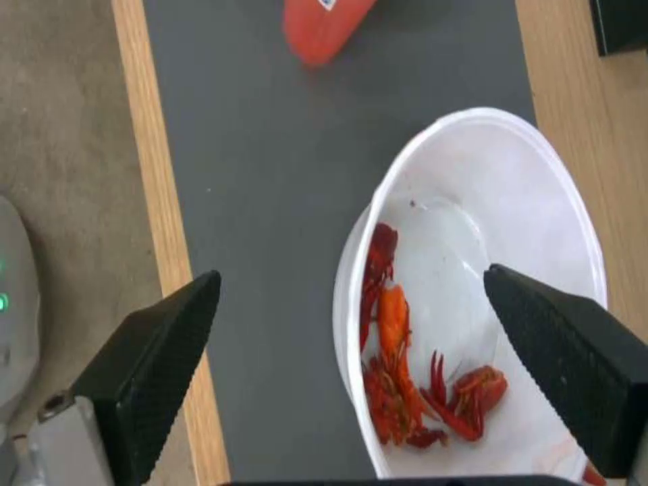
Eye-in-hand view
> What depth does the camera see pixel <546, 424> at, in centimeters? Roughly is fine. Digits only.
27
> whats closer to the camera pixel <191, 273> or pixel <633, 280>
pixel <191, 273>
> Could you estimate how far pixel <578, 150> is from the camera, in centimeters? Roughly is fine. Digits only.
42
